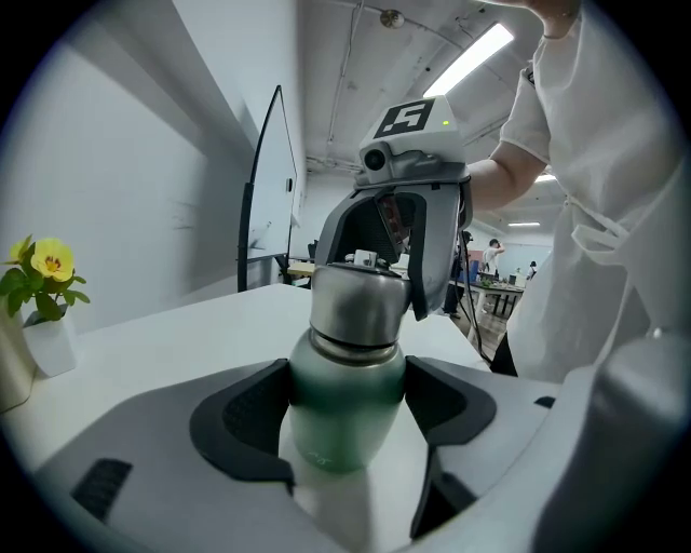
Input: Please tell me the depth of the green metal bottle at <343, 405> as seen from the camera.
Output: 8 centimeters
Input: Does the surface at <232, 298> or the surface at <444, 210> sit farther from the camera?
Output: the surface at <232, 298>
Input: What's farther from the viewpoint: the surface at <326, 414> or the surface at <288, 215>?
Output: the surface at <288, 215>
